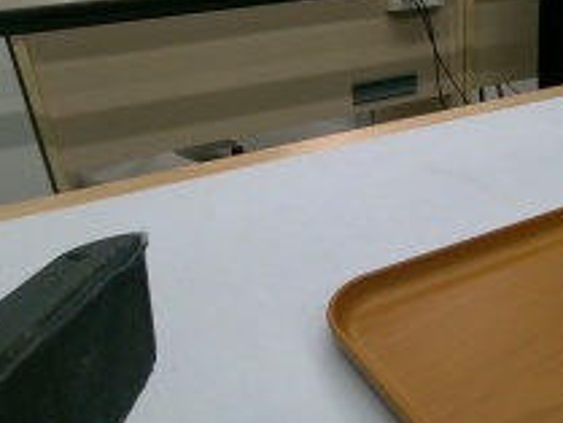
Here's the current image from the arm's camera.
The spot at 230,313 vs the spot at 149,44, which is nearer the lens?
Answer: The spot at 230,313.
The spot at 316,173 vs the spot at 356,276, which is nearer the lens?
Answer: The spot at 356,276.
The spot at 292,133 vs the spot at 30,338, which is nearer the lens?
Answer: The spot at 30,338.
camera to the spot at 470,111 distance pls
Answer: ~63.5 cm.
Estimate the real-world distance between the spot at 149,44 and the spot at 356,276.
Answer: ~120.5 cm.
So how far is the spot at 470,111 from the spot at 230,313?
Answer: ~44.5 cm.
